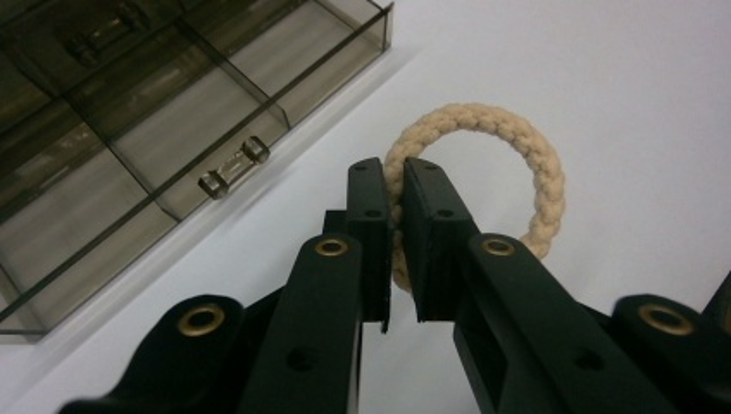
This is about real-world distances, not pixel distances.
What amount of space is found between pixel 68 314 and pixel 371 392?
0.139 m

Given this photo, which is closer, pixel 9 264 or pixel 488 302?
pixel 488 302

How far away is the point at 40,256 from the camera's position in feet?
0.584

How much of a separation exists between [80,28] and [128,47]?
2.0 centimetres

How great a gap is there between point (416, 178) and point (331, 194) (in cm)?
9.5

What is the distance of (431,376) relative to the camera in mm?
153

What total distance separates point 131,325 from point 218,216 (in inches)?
2.41

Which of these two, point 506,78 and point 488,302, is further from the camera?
point 506,78

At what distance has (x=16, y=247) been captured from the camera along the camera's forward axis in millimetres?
180

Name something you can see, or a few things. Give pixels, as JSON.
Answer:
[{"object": "braided rope ring", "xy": [481, 164]}]

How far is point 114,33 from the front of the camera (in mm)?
164

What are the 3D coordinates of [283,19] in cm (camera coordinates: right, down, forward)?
(-5.1, -11.6, 23.0)

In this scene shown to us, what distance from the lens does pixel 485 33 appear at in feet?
0.733

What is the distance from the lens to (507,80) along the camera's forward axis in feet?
0.687

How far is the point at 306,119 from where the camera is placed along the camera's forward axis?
0.204m

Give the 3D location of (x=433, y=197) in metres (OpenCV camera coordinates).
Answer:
(0.016, -0.002, 0.089)

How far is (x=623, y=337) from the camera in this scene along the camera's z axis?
6.0 centimetres

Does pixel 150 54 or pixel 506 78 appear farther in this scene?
pixel 506 78
